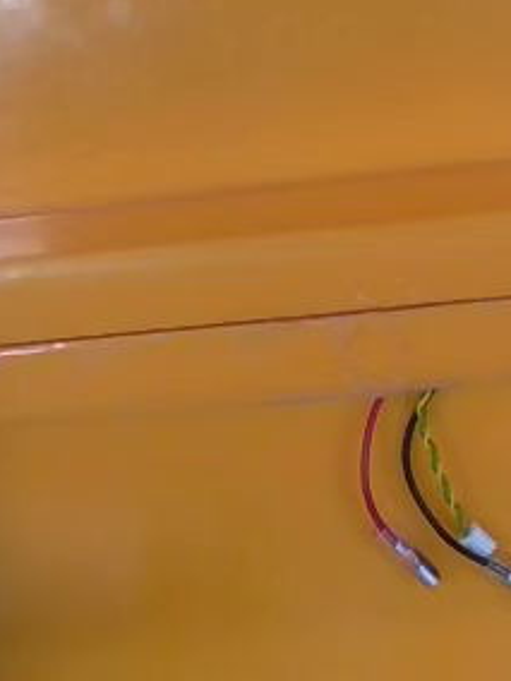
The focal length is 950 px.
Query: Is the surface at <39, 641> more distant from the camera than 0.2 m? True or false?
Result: True.
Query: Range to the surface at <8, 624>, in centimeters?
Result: About 26.6 cm.
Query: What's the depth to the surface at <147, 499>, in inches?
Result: About 9.9 in.
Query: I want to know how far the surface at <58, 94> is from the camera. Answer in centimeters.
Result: About 23.1 cm.
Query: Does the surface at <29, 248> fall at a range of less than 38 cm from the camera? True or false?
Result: True.
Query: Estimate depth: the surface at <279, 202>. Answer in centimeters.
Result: About 20.9 cm.
